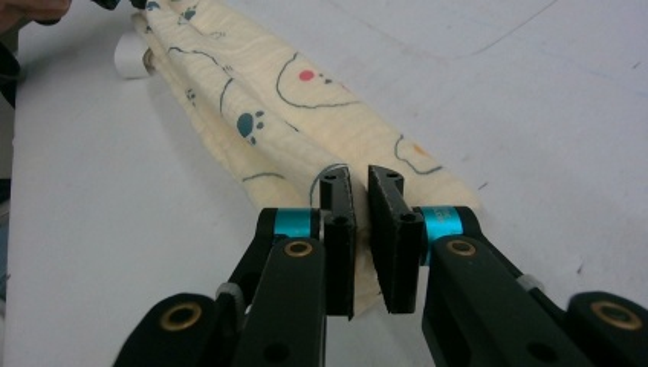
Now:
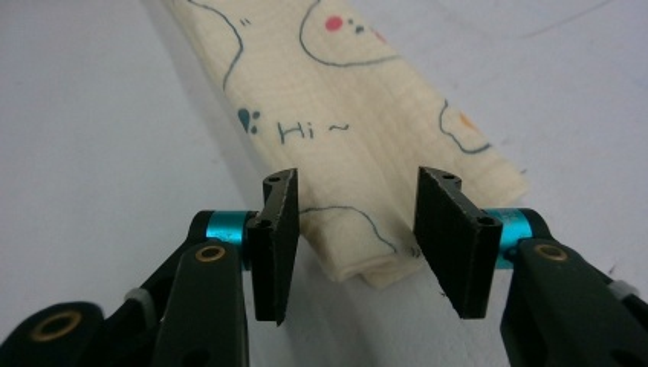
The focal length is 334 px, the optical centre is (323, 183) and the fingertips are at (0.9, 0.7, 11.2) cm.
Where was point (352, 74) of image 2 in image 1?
[320, 113]
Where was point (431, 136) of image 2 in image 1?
[388, 162]
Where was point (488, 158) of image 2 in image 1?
[440, 177]
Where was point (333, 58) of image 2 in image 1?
[305, 102]
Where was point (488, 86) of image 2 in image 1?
[445, 108]
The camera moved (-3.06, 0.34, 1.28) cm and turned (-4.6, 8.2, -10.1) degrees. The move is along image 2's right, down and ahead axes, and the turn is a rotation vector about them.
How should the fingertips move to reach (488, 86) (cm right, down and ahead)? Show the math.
In image 1: (445, 108)
Lens distortion: small
With the camera's turn undone = (445, 108) rotated by (4.6, -8.2, 10.1) degrees = (408, 101)
Parallax in x = 408 − 488 = -80 px
Pixels from centre = 408 − 323 = 85 px
Depth = (focal length × move right − pixels from centre × move ahead) ÷ parallax = (334 × (-3.06) − 85 × 1.28) ÷ (-80) = (-1022.04 − 108.8) ÷ (-80) = -1130.84 ÷ (-80) = 14.1 cm
Right of the camera = (x − centre x) × depth ÷ focal length = (488 − 323) × 14.1 ÷ 334 = 7.0 cm
Down from the camera = (y − centre y) × depth ÷ focal length = (86 − 183) × 14.1 ÷ 334 = -4.1 cm
Offset = (right, down, depth) − fingertips = (7.0, -4.1, 14.1) − (0.9, 0.7, 11.2) = (6.1, -4.8, 2.9) cm
Is that point where the fingertips would close? no
